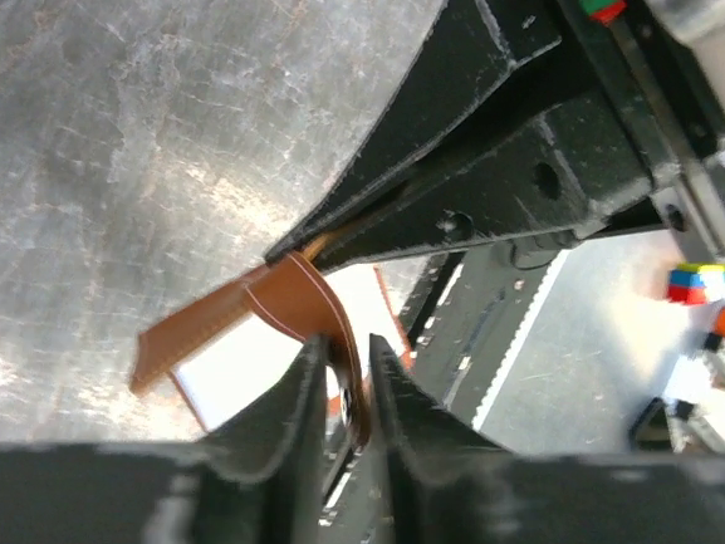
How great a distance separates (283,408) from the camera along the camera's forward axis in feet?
0.29

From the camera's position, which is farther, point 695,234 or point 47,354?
point 47,354

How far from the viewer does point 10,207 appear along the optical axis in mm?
294

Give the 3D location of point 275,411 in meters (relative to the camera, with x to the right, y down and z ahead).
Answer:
(-0.014, 0.023, 0.089)

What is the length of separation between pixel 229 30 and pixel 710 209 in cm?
32.1

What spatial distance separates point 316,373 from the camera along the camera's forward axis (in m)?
0.11

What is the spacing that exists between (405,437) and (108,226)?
0.979 ft

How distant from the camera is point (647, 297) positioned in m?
0.70

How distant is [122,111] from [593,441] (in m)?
0.64

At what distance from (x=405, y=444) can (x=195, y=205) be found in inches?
12.14

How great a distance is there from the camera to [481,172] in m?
0.12

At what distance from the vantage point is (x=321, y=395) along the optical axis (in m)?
0.11

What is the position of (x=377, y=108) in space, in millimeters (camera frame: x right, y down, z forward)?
(11, -126, 422)

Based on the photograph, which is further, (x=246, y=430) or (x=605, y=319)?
(x=605, y=319)

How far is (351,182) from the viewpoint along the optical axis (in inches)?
5.96

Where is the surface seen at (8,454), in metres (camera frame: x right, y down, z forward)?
(-0.022, 0.011, 0.033)

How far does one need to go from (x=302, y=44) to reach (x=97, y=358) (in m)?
0.25

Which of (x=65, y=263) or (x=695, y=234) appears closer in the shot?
(x=695, y=234)

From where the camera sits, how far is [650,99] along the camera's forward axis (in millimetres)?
98

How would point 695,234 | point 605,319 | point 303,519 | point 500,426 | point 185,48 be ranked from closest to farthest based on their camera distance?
1. point 303,519
2. point 695,234
3. point 185,48
4. point 500,426
5. point 605,319

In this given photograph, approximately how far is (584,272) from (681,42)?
56.2cm

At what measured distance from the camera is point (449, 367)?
20.12 inches

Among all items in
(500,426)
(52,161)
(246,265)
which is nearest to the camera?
(52,161)
